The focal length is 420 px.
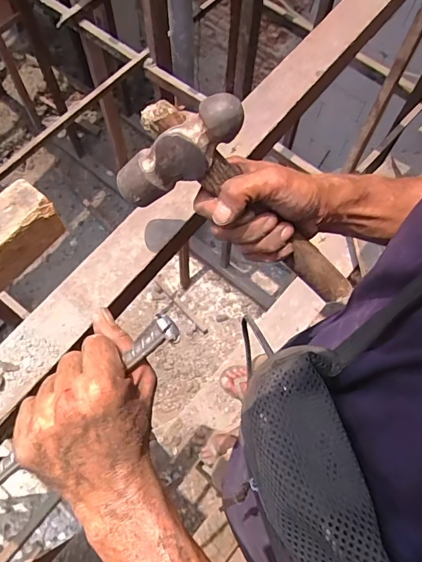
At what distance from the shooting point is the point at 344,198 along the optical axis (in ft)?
1.246

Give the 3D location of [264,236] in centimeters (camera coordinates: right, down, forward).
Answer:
(4.5, -3.8, 36.0)

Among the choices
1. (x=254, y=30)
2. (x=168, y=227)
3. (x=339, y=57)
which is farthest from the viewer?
(x=254, y=30)

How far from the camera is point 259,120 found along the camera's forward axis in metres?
0.478

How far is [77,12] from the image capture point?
2203mm

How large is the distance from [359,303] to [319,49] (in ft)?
1.112

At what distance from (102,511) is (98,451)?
42 millimetres

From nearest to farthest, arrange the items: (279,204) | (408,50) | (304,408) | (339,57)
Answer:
(304,408) < (279,204) < (339,57) < (408,50)

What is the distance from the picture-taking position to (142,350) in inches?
11.89

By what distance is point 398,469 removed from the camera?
0.216 m

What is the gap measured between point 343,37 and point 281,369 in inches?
18.26

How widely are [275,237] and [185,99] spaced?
7.026 feet

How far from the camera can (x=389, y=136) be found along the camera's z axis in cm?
194.5

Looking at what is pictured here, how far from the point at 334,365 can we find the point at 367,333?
3.3cm

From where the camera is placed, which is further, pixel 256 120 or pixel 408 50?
pixel 408 50

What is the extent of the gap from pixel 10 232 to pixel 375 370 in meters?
0.354

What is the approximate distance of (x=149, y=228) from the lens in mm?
425

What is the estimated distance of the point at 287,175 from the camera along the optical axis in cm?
33.1

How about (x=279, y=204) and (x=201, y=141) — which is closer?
(x=201, y=141)

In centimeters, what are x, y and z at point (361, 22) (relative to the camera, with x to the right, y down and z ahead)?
(19.4, -33.5, 54.6)

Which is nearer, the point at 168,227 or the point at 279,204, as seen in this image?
the point at 279,204

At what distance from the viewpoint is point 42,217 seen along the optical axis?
0.435m

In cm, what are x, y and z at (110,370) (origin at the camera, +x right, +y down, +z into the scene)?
(-6.5, 5.8, 27.2)
